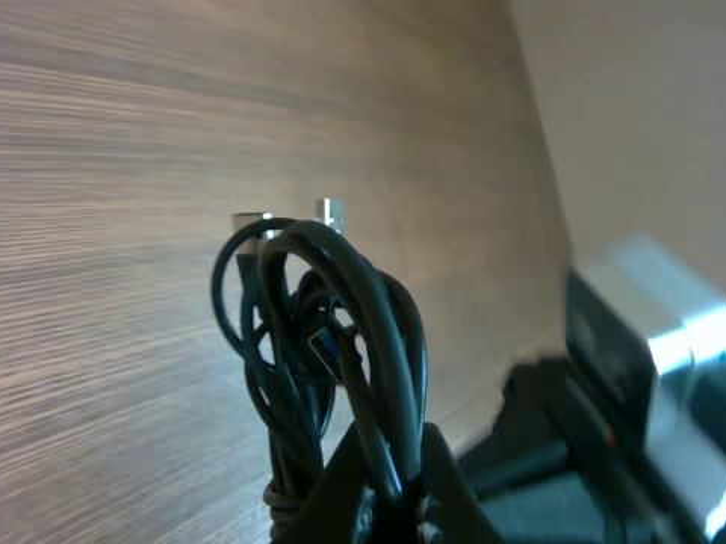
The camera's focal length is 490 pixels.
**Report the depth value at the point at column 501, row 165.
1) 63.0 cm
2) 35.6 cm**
1)

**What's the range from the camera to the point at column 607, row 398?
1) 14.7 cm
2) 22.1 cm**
1)

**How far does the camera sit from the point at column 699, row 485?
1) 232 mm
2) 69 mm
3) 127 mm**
3)

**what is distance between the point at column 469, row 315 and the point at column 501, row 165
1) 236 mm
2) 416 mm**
1)

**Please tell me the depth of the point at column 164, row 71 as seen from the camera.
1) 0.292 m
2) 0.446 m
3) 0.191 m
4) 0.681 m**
1)

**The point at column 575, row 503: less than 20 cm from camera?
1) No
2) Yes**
2)

